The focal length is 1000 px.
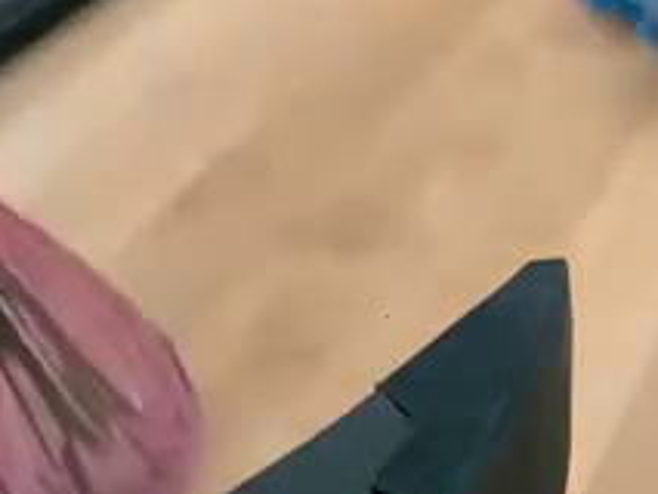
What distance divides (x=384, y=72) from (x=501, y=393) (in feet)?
1.212

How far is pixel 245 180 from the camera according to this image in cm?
40.4

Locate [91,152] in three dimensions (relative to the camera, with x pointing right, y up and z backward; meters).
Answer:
(-0.089, 0.038, -0.426)

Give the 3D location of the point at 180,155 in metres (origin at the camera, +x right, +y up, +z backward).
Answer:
(-0.055, 0.037, -0.418)

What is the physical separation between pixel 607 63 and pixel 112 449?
0.245m

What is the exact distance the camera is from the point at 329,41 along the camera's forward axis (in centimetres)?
45.2

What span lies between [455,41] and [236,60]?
9.5 centimetres

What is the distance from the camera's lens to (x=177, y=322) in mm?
365

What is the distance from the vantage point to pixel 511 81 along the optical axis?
0.419 metres

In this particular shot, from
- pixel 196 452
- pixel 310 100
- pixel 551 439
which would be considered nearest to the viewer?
pixel 551 439

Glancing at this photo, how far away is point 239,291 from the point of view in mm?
370

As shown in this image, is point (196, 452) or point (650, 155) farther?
point (650, 155)

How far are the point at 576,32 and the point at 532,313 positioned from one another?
1.219 ft

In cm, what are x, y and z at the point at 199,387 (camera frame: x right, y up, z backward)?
(-3.9, -4.4, -34.8)

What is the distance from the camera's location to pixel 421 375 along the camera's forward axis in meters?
0.079

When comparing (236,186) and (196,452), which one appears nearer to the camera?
(196,452)

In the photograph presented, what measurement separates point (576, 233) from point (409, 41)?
13.3 centimetres

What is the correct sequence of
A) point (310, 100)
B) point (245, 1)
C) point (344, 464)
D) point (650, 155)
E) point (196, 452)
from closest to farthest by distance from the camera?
point (344, 464) < point (196, 452) < point (650, 155) < point (310, 100) < point (245, 1)

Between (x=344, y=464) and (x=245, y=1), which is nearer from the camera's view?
(x=344, y=464)

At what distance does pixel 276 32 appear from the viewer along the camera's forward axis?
1.509 ft

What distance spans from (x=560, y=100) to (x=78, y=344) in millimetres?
208

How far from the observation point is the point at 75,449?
31.7cm

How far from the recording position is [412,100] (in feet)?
1.378
